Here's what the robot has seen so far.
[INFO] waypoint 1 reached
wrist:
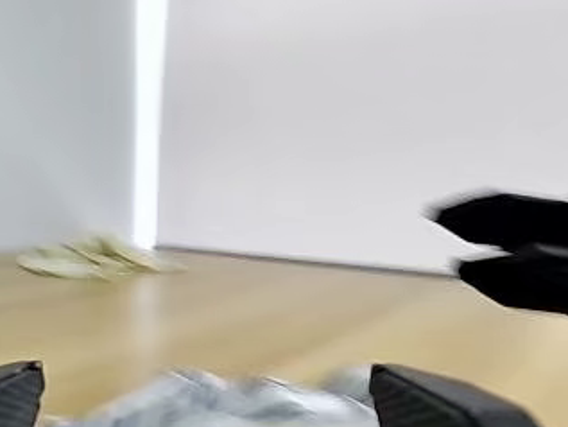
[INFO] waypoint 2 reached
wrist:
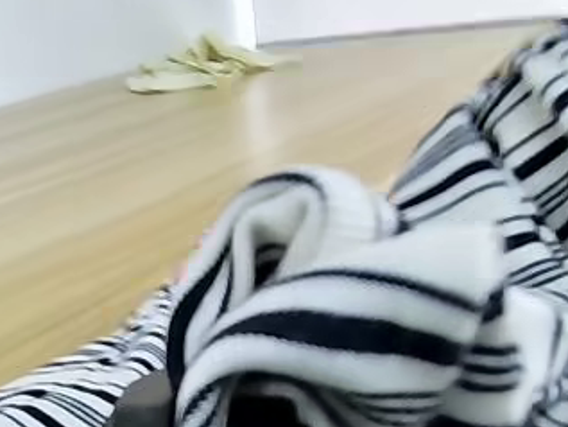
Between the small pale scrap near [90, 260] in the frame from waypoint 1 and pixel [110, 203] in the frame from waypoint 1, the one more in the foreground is the small pale scrap near [90, 260] in the frame from waypoint 1.
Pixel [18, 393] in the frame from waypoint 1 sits 8.2 cm from the camera.
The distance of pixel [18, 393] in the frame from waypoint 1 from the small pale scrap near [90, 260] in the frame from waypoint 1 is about 80.4 cm.
